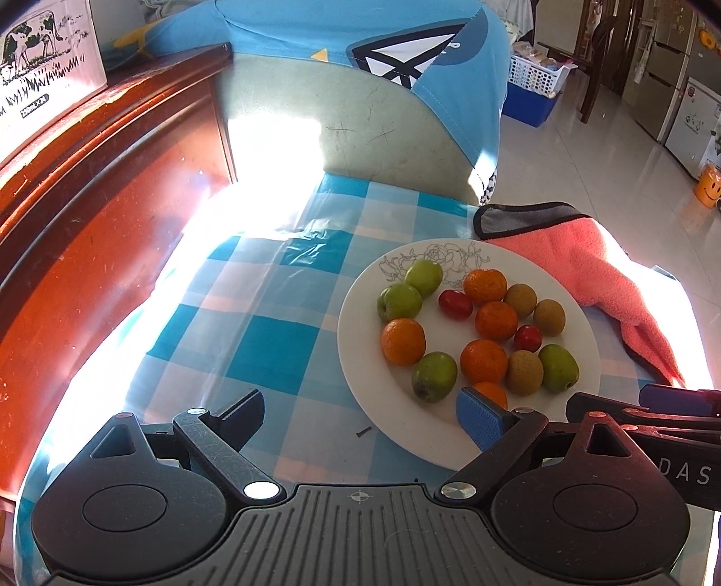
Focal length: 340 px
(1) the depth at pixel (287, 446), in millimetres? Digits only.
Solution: 197
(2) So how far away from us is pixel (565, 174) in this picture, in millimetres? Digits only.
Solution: 1089
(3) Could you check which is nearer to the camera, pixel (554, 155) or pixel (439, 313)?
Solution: pixel (439, 313)
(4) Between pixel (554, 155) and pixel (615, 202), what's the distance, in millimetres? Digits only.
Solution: 343
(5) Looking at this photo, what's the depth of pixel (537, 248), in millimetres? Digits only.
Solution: 296
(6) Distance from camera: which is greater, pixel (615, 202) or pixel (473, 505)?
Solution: pixel (615, 202)
